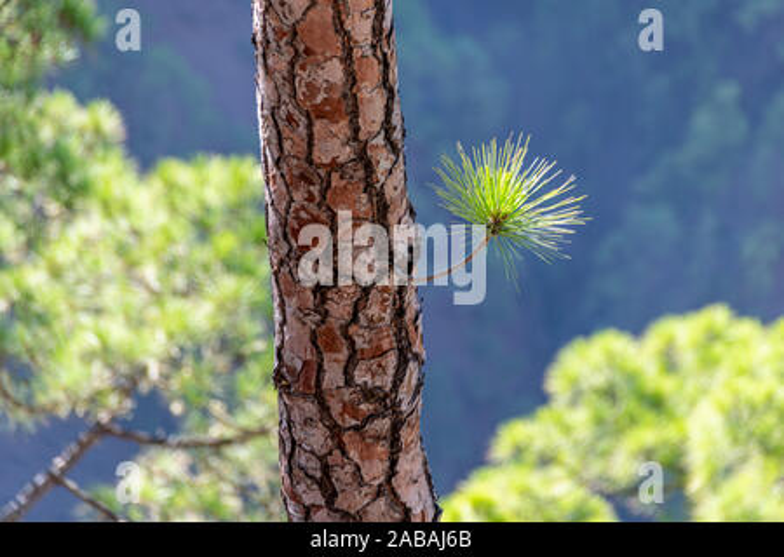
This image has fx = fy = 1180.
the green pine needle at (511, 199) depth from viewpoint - 230 cm
